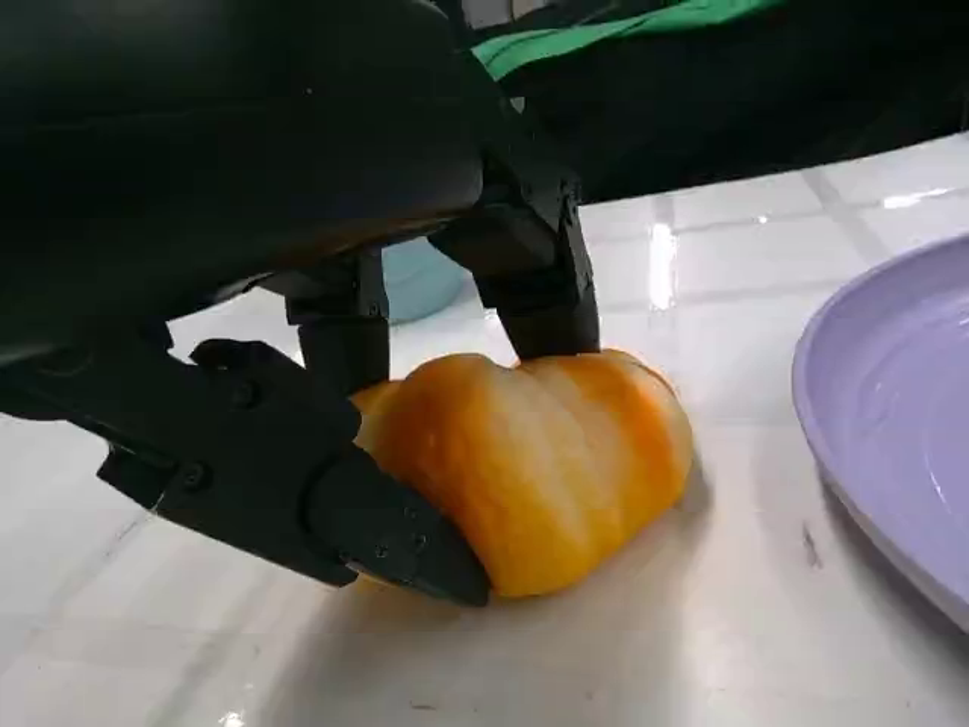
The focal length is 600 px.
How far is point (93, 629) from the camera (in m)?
0.168
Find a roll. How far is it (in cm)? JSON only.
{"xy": [530, 456], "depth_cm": 12.4}
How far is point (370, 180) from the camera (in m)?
0.072
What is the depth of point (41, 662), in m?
0.161
